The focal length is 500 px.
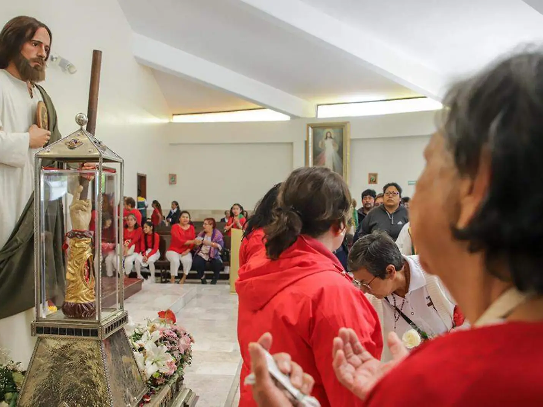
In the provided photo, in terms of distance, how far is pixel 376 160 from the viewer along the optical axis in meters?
12.9

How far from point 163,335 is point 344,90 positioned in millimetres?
10315

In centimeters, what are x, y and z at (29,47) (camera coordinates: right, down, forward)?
(-119, -77, 238)

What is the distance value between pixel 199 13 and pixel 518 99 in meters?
9.03

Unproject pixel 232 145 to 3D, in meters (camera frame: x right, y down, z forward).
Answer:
(-1.09, -1.63, 13.81)

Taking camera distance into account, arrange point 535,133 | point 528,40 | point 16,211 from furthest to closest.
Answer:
point 16,211
point 528,40
point 535,133

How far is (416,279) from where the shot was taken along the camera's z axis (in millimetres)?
2141

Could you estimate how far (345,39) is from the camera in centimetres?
830

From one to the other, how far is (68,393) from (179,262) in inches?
278

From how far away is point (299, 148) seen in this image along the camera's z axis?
521 inches

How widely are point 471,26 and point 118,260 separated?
7.13 meters

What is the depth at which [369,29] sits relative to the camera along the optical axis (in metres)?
8.50

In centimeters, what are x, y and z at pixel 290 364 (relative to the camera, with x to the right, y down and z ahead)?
(3, 26, 81)

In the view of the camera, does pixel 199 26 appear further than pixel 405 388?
Yes

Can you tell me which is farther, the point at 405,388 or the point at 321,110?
the point at 321,110

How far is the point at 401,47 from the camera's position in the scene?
30.0 feet

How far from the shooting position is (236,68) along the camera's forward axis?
11037mm

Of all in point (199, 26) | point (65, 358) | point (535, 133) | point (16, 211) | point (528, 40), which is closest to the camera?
point (535, 133)

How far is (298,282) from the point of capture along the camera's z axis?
1421 mm

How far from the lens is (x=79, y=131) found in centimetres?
209

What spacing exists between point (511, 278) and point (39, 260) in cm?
202

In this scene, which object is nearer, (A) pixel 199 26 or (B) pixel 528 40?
(B) pixel 528 40

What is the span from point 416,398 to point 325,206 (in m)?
1.01
